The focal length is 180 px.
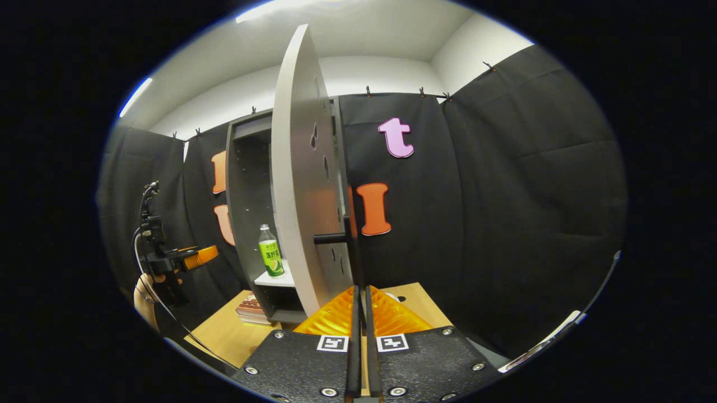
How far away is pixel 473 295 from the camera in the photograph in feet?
3.159

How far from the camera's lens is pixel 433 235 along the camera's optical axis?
111.3 centimetres

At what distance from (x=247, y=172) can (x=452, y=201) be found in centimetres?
119.4

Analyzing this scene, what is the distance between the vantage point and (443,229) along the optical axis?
111.2 cm

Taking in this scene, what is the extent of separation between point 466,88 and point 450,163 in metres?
0.657

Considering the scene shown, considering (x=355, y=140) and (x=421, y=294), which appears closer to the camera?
(x=421, y=294)

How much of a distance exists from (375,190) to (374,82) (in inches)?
41.88

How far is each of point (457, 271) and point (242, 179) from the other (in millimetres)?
1461

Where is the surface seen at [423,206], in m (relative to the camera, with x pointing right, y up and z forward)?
(0.418, -0.011, 1.110)

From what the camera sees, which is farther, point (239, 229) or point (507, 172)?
point (507, 172)

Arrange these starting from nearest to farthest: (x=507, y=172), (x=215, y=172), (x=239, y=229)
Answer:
(x=239, y=229) → (x=507, y=172) → (x=215, y=172)

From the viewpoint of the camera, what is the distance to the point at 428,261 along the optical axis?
1.116 metres

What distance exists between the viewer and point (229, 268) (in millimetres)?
930

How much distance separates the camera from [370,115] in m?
1.096

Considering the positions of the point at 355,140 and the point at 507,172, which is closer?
the point at 507,172

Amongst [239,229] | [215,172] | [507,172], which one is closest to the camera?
[239,229]

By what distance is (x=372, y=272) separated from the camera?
112.2 cm

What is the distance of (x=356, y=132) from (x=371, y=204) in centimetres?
54.0

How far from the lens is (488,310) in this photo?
2.472 feet

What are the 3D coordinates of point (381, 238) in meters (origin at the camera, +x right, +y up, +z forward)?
(0.143, -0.241, 1.113)

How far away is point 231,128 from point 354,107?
2.929 feet

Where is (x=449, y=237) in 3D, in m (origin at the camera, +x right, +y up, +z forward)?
(0.624, -0.253, 1.112)

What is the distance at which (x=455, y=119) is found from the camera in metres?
1.050
